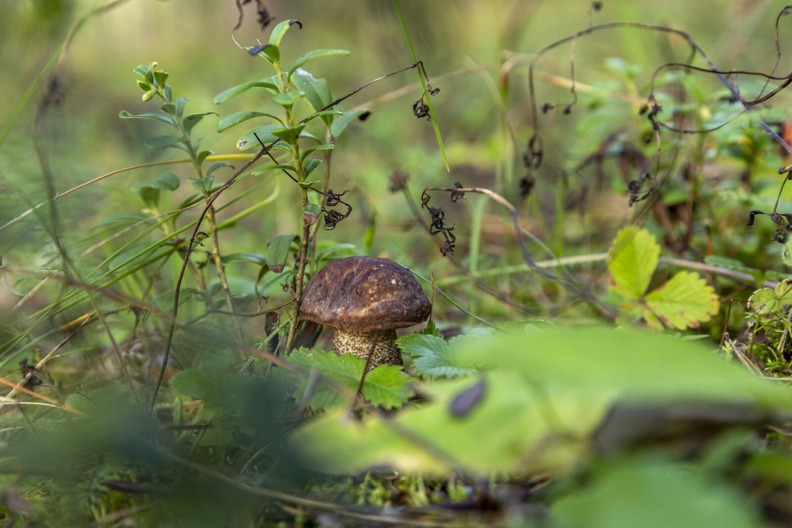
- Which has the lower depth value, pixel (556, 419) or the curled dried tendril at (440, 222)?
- Pixel (556, 419).
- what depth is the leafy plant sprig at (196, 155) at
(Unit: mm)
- 260 millimetres.
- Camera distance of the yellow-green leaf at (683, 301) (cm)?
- 28.5 centimetres.
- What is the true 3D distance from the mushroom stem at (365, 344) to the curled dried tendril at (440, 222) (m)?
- 0.058 metres.
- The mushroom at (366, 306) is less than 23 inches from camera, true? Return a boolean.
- True
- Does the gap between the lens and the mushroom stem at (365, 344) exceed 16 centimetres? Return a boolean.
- True
